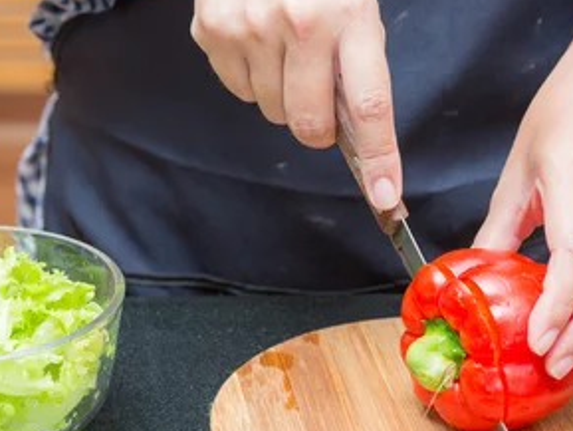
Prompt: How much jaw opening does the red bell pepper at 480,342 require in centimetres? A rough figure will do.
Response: 9 centimetres

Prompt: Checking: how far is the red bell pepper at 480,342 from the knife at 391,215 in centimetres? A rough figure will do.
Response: 9 centimetres

